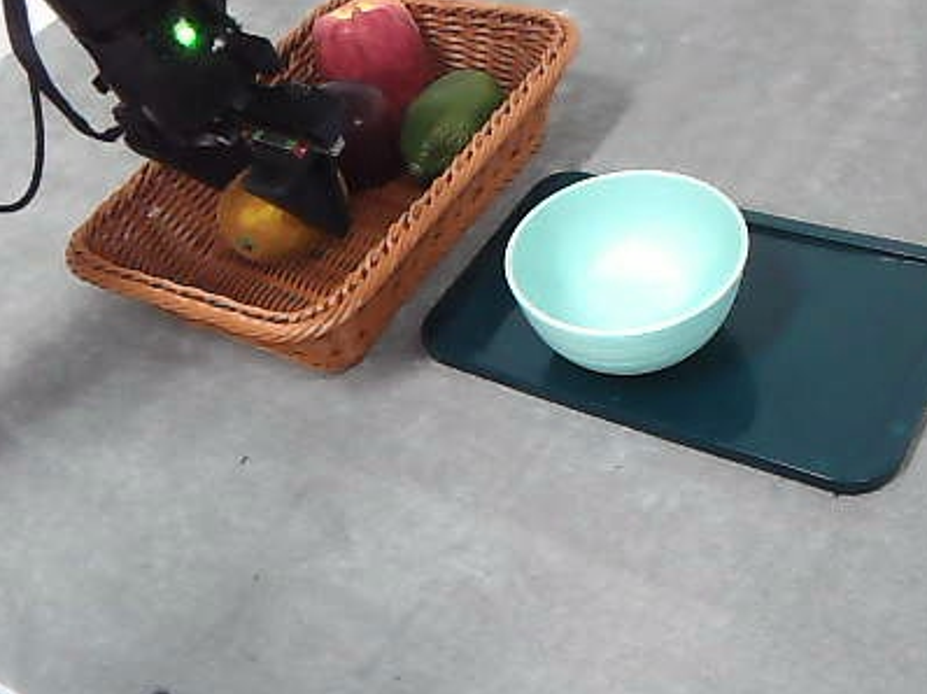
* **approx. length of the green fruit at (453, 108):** 7.2 cm
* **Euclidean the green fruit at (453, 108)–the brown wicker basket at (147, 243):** 19.5 cm
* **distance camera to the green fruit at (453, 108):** 61.7 cm
